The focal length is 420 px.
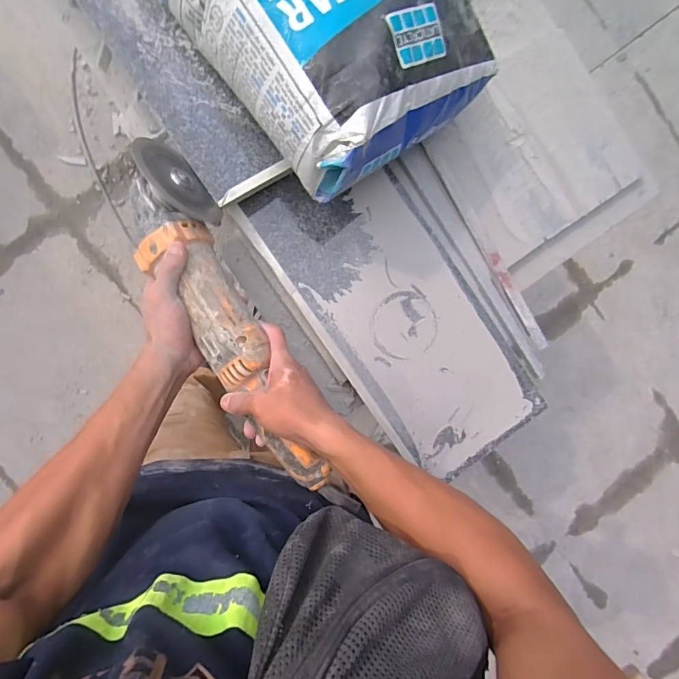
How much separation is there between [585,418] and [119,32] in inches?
59.43

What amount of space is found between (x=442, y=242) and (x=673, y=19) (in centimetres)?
156.5

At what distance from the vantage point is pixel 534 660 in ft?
0.856

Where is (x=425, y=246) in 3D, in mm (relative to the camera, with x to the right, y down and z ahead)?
(114, -123, 551)

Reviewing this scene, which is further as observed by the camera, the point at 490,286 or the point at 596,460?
the point at 596,460

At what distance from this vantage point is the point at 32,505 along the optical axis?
320 millimetres

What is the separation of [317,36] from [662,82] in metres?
1.571

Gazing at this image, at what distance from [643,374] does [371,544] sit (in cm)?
147.4

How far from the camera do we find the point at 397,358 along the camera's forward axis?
54.7cm

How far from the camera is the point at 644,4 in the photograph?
53.54 inches

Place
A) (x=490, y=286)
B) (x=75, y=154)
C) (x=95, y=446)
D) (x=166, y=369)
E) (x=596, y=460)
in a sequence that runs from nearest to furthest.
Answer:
(x=95, y=446) < (x=166, y=369) < (x=490, y=286) < (x=75, y=154) < (x=596, y=460)

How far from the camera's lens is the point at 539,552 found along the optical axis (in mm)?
1333

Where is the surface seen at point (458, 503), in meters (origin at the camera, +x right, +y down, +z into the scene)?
(0.100, 0.137, 0.349)

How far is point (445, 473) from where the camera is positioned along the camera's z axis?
0.552 m

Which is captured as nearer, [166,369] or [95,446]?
[95,446]

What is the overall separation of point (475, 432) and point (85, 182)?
4.120ft

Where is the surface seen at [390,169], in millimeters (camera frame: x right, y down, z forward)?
(67, -222, 545)

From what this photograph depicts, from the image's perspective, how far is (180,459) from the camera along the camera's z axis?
1.833 feet

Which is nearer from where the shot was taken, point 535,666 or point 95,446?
point 535,666

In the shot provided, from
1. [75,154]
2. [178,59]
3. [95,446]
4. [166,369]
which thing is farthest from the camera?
[75,154]

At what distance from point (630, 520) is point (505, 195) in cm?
131.8

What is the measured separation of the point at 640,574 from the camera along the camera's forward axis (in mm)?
1344

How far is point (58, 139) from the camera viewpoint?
3.842ft
